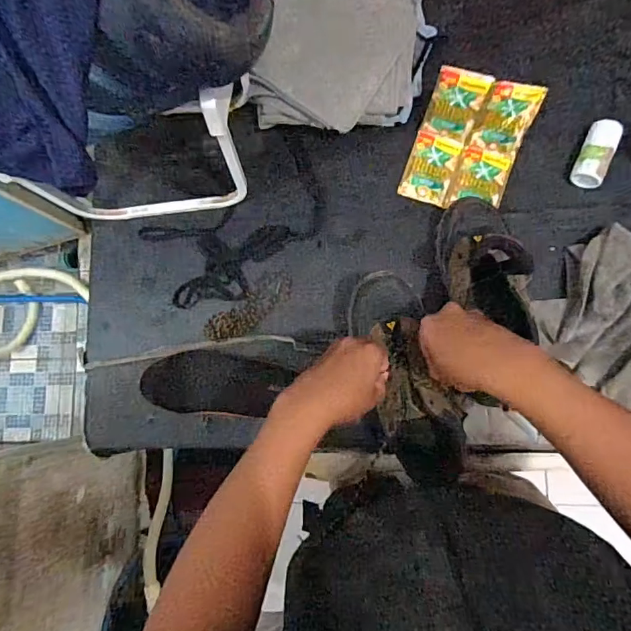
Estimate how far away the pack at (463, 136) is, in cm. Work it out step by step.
Endpoints: (490, 75), (442, 208)
Physical size ≈ 19.8 cm
Apparent size = √((490 - 442)² + (208 - 75)²) = 141 px
Focal length ≈ 480 px
Distance from the camera = focal length × physical size / apparent size = 480 × 19.8 / 141 = 67.4 cm
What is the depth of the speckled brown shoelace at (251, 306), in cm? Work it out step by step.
Endpoints: (209, 340), (290, 276)
Physical size ≈ 15.5 cm
Apparent size = √((290 - 209)² + (340 - 276)²) = 103 px
Distance from the camera = focal length × physical size / apparent size = 480 × 15.5 / 103 = 72.2 cm
